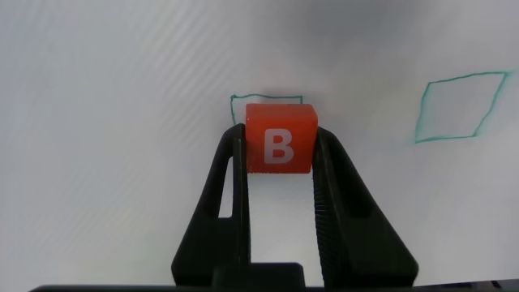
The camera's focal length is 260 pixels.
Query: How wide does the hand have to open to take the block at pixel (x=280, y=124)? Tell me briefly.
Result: Measured across, the block at pixel (x=280, y=124) comes to 3.1 centimetres.
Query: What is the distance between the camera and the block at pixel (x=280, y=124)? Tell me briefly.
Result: In camera coordinates, the block at pixel (x=280, y=124) has a depth of 11.3 centimetres.
